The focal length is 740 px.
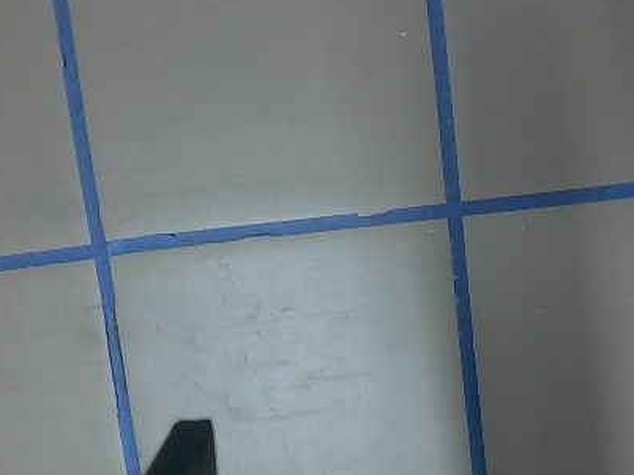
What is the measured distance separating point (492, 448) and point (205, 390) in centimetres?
20.2

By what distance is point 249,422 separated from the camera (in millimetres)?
515

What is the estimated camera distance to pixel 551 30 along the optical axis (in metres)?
0.463

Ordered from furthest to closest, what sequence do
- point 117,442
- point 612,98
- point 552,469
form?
point 117,442, point 552,469, point 612,98

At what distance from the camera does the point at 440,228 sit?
48.5 centimetres

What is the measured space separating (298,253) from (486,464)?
19.5cm

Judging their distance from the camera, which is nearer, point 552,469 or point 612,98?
point 612,98

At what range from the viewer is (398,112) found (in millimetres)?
480

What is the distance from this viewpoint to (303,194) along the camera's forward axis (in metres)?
0.493

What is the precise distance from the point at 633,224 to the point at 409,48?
0.613 ft

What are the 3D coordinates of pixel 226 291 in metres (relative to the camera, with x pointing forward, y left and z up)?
(0.506, 0.061, -0.036)

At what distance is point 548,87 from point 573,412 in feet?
0.719

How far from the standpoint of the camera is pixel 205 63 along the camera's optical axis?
491mm

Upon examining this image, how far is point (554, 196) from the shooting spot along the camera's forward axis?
0.474 m

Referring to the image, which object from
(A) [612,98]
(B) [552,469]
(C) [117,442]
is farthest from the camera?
(C) [117,442]

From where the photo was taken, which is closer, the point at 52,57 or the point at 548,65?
the point at 548,65

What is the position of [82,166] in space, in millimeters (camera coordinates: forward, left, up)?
(508, 155, 47)

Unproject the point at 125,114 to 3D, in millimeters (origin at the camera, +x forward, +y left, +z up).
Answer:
(501, 125, 81)

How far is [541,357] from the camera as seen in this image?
48.7 cm

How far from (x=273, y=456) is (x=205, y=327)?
0.102 metres

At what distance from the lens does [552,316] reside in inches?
19.01

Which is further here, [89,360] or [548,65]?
[89,360]

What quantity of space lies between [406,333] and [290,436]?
0.355 ft
